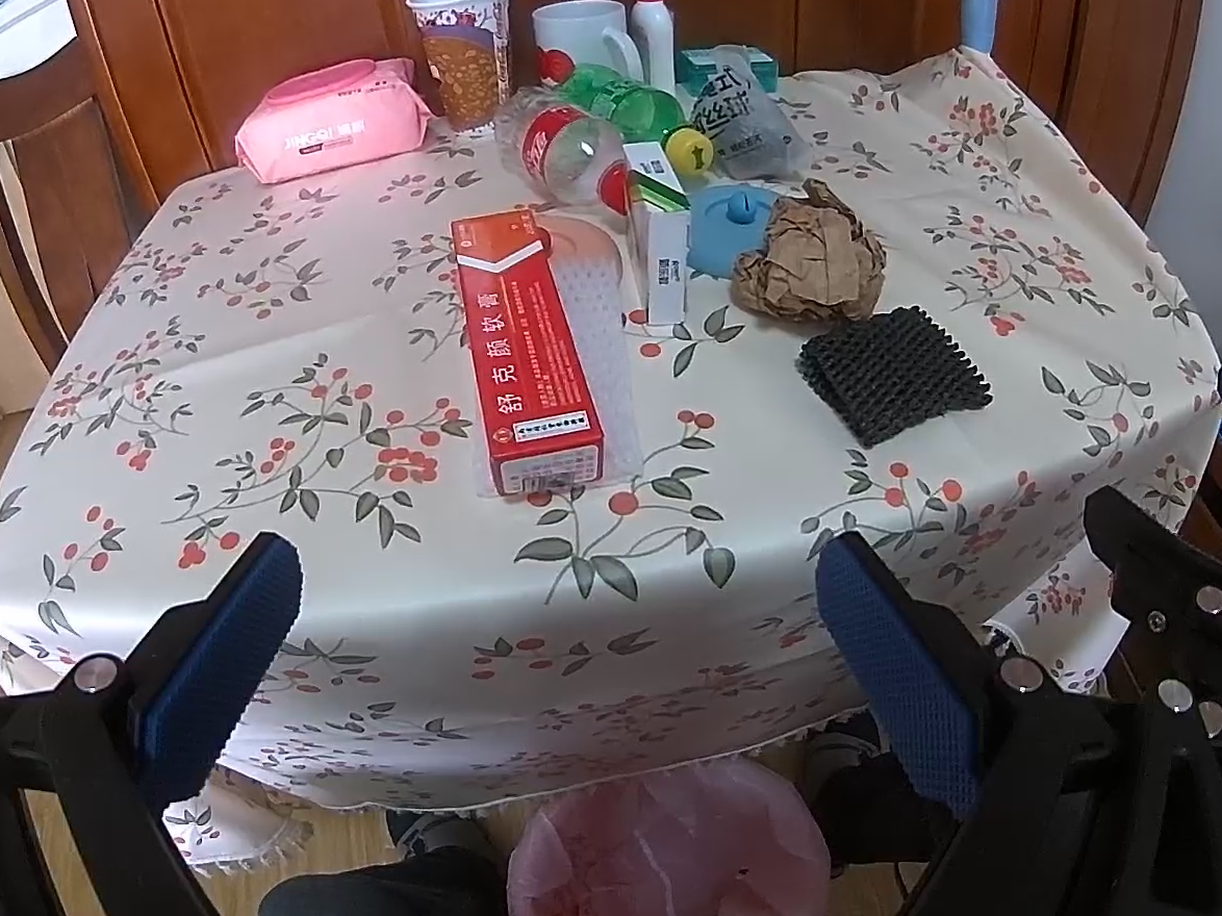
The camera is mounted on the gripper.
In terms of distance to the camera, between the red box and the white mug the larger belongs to the white mug.
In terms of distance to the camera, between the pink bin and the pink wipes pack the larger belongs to the pink bin.
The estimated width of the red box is 41 mm.
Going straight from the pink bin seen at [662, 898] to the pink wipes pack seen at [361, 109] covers 919 mm.
